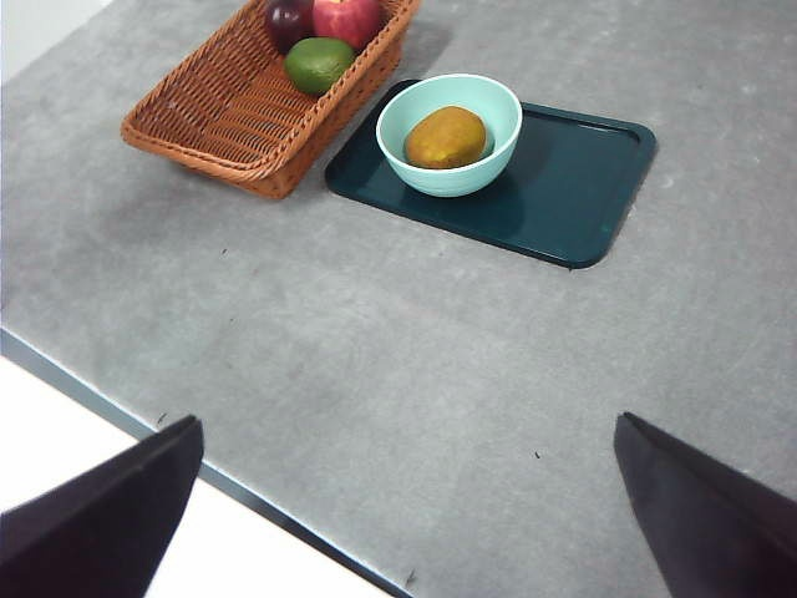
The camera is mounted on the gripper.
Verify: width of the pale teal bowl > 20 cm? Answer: No
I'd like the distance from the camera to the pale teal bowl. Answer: 44.5 cm from the camera.
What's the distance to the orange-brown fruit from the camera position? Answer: Its depth is about 46.3 cm.
